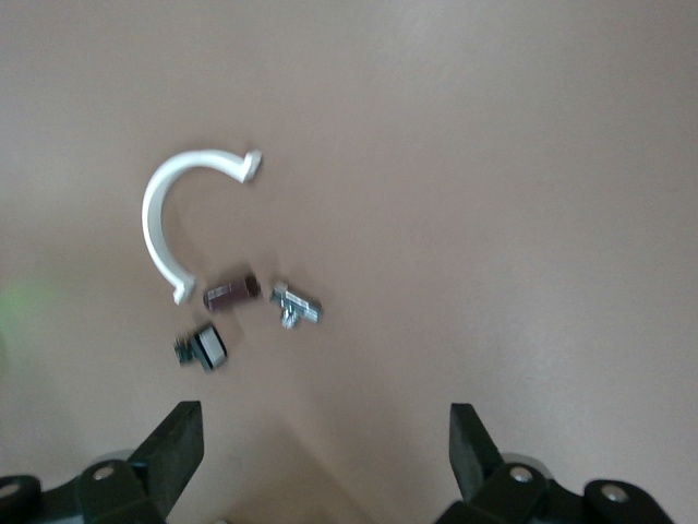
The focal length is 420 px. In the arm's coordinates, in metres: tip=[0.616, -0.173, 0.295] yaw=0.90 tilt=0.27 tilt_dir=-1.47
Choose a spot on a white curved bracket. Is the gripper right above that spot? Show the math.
White curved bracket: pixel (238, 168)
Spot straight below the gripper: (396, 248)
Offset right in the picture: about -0.165 m
Offset up in the picture: about 0.085 m
Picture right, in the arm's axes = (cos(yaw), sin(yaw)) = (cos(0.90), sin(0.90)) = (0.622, 0.783)
Picture up, in the arm's axes = (-sin(yaw), cos(yaw)) = (-0.783, 0.622)
Move = offset right * picture right + offset up * picture up = -0.165 * (0.622, 0.783) + 0.085 * (-0.783, 0.622) = (-0.169, -0.076) m
Target = tip + move = (0.616, -0.173) + (-0.169, -0.076) = (0.447, -0.249) m
Distance to move = sqrt((-0.169)^2 + (-0.076)^2) = 0.185 m
Lined up (within 0.02 m)? 0.185 >= 0.02, so no
